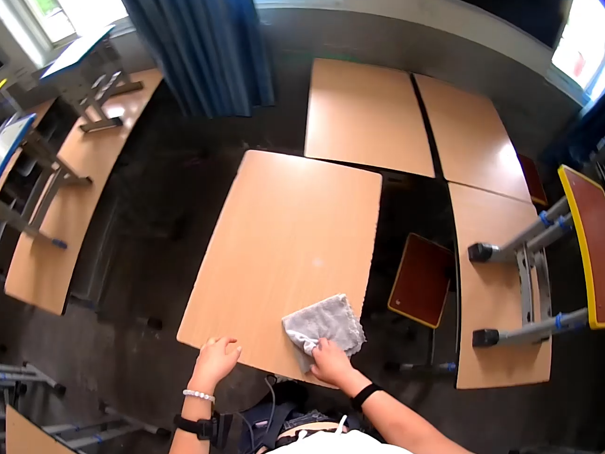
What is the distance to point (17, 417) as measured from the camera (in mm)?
421

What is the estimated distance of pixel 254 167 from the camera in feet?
2.961

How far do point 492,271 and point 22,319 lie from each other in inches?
101.43

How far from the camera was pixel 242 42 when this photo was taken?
3.458ft

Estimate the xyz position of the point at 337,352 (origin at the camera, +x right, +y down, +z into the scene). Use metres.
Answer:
(0.083, 0.265, 0.582)

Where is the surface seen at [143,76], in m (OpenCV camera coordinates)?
(-0.740, -0.793, 1.145)

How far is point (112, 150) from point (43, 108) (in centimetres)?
105.1

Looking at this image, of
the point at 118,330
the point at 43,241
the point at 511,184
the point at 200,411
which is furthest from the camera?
the point at 118,330

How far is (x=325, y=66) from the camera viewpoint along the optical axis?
3.716 ft

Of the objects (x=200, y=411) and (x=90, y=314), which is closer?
(x=200, y=411)

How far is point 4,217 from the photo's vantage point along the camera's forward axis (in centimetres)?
60.8

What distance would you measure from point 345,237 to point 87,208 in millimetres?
897

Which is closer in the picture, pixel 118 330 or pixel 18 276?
pixel 18 276

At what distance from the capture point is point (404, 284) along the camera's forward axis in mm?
1051

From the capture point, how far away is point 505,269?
733 millimetres

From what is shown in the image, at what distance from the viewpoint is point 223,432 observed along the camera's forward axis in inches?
15.22

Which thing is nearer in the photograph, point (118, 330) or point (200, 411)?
point (200, 411)

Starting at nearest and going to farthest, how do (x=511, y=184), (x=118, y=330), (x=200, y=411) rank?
(x=200, y=411) → (x=511, y=184) → (x=118, y=330)

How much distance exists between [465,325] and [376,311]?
0.684 meters

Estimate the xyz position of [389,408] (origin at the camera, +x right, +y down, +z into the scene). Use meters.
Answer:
(0.168, 0.302, 0.415)

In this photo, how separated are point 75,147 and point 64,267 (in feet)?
1.940

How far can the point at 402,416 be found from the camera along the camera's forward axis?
387 mm

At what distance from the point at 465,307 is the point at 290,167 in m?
0.675
